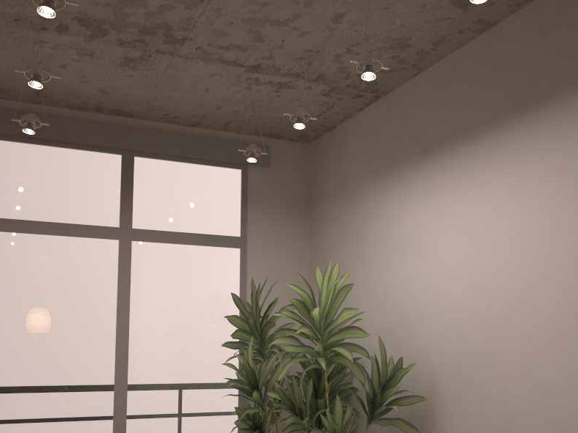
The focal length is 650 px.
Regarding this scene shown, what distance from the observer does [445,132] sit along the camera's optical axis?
4.15 metres

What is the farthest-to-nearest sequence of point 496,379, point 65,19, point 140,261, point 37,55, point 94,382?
point 140,261, point 94,382, point 37,55, point 65,19, point 496,379

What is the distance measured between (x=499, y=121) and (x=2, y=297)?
11.8 feet

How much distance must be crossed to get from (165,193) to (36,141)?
1.05 metres

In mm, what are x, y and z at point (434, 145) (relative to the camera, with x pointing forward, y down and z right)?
(4241, -452, 936)

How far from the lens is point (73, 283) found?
490cm

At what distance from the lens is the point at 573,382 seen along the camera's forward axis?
9.95 ft

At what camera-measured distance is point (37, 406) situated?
15.2 ft

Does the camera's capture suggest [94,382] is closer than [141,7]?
No

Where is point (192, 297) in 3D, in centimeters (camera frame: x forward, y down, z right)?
(526, 67, -79)

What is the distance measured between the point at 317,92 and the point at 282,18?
1.10 meters

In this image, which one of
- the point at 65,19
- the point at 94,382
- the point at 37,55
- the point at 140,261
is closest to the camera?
the point at 65,19

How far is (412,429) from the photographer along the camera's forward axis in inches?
149

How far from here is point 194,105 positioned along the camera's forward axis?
16.6ft

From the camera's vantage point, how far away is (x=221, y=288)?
17.6 feet

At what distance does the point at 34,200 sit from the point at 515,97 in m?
3.44

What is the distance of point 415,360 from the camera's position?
4.18m

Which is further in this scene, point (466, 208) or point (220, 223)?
point (220, 223)

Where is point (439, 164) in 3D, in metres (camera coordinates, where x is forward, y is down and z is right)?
(4.18, -0.33, 0.95)

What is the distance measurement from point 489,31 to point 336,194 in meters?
1.94

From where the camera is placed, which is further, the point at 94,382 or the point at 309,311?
the point at 94,382

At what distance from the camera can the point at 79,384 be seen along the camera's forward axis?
4.78 meters

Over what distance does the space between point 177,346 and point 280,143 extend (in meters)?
2.01
